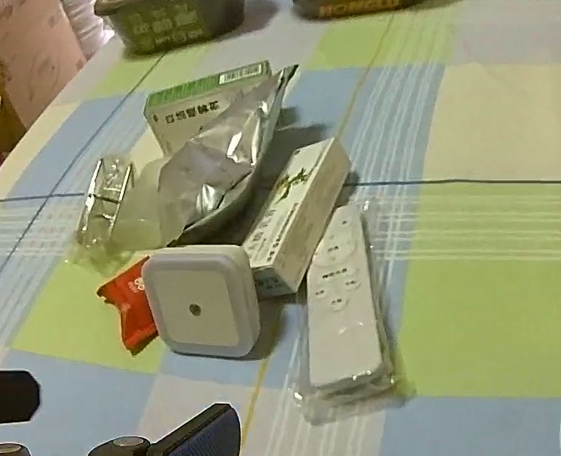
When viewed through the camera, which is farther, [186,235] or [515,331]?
[186,235]

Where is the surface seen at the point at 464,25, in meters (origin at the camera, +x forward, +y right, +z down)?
(0.565, 0.193, -0.227)

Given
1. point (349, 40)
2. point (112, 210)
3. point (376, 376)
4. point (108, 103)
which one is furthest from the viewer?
point (108, 103)

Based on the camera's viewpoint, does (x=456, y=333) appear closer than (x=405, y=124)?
Yes

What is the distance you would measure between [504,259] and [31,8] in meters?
1.408

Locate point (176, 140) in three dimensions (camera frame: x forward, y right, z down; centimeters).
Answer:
(50.3, -9.6, -7.9)

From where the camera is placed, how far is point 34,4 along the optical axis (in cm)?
132.0

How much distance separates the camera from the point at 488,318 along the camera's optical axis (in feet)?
0.989

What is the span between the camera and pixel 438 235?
35.9cm

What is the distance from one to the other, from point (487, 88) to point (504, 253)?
20.1 centimetres

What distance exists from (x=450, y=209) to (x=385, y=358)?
0.135 metres

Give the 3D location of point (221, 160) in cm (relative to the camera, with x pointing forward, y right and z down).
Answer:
(38.6, -4.1, -4.6)

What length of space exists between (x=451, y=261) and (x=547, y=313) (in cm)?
7.2

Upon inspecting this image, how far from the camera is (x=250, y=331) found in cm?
31.8

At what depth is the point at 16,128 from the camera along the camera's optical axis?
1.270 meters

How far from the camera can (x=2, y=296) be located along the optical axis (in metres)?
0.448

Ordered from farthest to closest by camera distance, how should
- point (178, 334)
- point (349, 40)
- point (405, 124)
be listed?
1. point (349, 40)
2. point (405, 124)
3. point (178, 334)

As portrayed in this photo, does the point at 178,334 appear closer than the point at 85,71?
Yes

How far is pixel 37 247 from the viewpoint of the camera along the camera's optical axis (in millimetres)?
482

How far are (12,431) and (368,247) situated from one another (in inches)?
10.93

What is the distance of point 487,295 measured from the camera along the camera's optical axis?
314 millimetres

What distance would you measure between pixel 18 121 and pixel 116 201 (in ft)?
3.349

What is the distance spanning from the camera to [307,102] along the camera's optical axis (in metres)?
0.521
